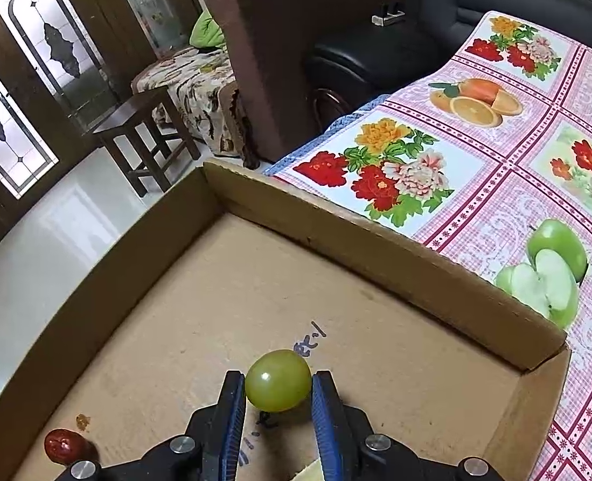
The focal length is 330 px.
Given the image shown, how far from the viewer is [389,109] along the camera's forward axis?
24.9 cm

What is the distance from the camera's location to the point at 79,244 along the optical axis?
5.455 feet

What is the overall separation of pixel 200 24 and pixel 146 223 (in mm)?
2403

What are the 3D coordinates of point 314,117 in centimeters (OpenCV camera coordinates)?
(8.0, -51.5, 131.5)

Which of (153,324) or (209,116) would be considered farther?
(209,116)

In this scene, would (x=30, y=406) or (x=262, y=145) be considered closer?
(x=30, y=406)

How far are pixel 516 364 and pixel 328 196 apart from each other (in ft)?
0.461

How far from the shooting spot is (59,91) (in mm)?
1988

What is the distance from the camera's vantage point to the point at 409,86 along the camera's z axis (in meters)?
0.265

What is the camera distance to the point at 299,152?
24.5 centimetres

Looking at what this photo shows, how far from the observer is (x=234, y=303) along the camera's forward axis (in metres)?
0.163

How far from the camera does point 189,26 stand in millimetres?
2515

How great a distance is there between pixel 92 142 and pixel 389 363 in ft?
10.042

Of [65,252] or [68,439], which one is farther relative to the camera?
[65,252]

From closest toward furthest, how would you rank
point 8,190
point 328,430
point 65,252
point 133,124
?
point 328,430, point 133,124, point 65,252, point 8,190

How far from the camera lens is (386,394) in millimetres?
123

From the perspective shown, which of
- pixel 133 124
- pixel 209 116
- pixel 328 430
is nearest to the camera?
pixel 328 430

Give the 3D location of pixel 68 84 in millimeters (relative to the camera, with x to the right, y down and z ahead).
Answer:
(-1779, -1372, 2017)

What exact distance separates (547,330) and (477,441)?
5.4cm

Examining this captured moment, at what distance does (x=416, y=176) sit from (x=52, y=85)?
114.39 inches

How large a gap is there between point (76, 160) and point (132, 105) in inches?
56.94

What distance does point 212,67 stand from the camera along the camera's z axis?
155.4 cm

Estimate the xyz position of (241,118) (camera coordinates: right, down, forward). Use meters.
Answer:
(-0.224, -0.535, 1.359)
